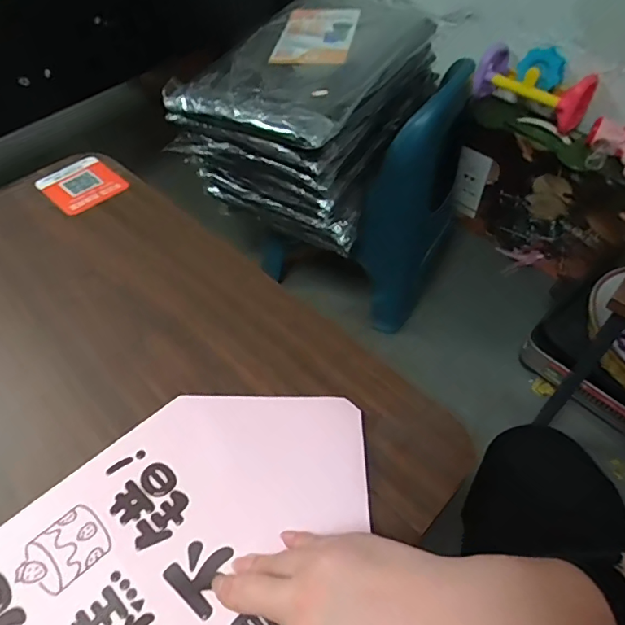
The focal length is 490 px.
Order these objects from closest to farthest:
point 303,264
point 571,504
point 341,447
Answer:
point 341,447 → point 571,504 → point 303,264

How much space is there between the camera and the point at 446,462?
38.3 cm

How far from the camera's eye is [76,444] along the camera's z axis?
391mm

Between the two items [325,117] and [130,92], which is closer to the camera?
[325,117]

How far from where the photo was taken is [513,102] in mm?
1184

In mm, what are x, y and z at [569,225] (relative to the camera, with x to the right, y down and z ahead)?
(623, -212, 1194)

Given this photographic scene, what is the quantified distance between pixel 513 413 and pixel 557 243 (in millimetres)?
455

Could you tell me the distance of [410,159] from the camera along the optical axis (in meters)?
0.913

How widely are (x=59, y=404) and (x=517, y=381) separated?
981 mm

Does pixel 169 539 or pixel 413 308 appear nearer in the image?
pixel 169 539

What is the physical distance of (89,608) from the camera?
12.13 inches

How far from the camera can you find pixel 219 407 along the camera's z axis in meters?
0.393

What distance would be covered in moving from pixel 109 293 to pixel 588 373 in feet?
3.043

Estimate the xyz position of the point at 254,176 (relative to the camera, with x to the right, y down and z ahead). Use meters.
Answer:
(-0.109, -0.254, 0.918)

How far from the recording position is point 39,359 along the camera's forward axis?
43.6 cm

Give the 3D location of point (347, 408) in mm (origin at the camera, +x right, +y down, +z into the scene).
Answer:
(29, 77, 396)

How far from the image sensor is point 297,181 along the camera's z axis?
2.780ft

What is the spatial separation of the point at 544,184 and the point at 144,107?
1.077 meters

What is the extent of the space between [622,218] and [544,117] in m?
0.291

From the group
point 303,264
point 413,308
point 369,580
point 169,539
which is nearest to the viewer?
point 369,580

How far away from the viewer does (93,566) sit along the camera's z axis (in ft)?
1.056

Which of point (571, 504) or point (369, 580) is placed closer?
point (369, 580)
